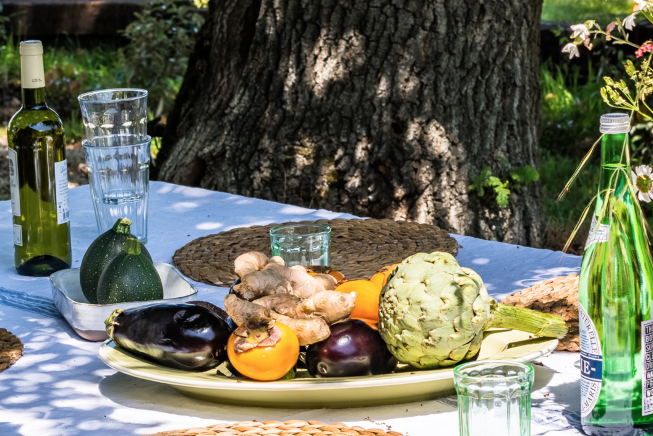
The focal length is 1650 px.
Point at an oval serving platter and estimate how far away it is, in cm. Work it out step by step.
Position in the image: (323, 389)
Edges: (114, 369), (553, 349)
Size in the image = √((553 - 114)² + (369 - 349)²) = 439 px
Real size ≈ 41.8 cm
Distance = focal length · real size / size in the image = 1650 · 41.8 / 439 = 157.1 cm
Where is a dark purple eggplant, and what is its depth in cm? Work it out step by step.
Position in the image: (172, 335)
Edges: (106, 324), (227, 343)
Size in the image = √((227 - 106)² + (343 - 324)²) = 122 px
Real size ≈ 11.9 cm
Distance = focal length · real size / size in the image = 1650 · 11.9 / 122 = 160.9 cm
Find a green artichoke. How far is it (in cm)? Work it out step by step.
Position in the image: (446, 313)
Edges: (381, 305), (565, 327)
Size in the image = √((565 - 381)² + (327 - 305)²) = 185 px
Real size ≈ 17.4 cm
Distance = focal length · real size / size in the image = 1650 · 17.4 / 185 = 155.2 cm
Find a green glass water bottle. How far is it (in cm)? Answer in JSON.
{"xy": [618, 303], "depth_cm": 145.3}
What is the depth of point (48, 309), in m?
1.925
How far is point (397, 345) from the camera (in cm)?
155.4
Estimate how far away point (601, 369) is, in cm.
144.9
